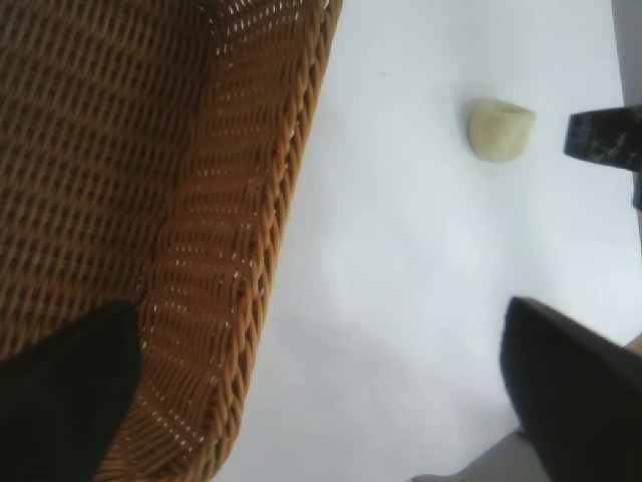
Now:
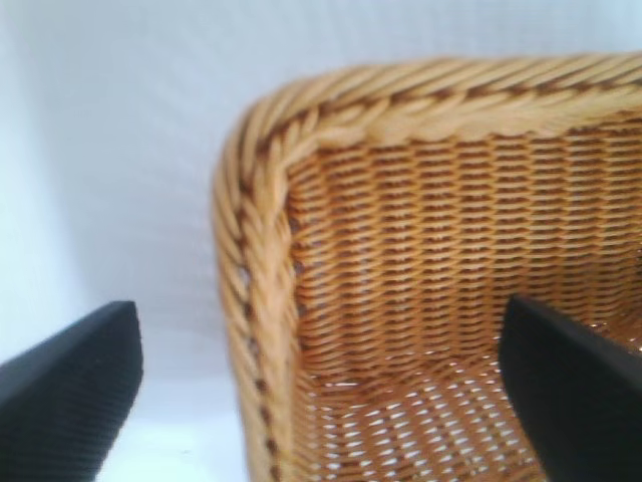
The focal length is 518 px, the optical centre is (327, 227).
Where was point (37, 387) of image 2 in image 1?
on the gripper
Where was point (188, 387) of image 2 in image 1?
out of view
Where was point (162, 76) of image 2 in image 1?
out of view
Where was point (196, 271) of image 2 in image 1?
out of view
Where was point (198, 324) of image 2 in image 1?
out of view
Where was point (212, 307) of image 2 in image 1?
out of view
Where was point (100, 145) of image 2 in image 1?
out of view
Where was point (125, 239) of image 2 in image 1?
out of view
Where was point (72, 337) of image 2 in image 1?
on the gripper
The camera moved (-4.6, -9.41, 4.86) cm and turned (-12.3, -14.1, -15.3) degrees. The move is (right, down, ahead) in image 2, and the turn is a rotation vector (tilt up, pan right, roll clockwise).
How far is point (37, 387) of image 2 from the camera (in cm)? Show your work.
In image 1: it moves with the camera, so can't triangulate
Estimated depth ≈ 8.2 cm
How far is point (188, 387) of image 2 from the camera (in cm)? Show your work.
In image 1: out of view, so can't triangulate
Estimated depth ≈ 24.7 cm
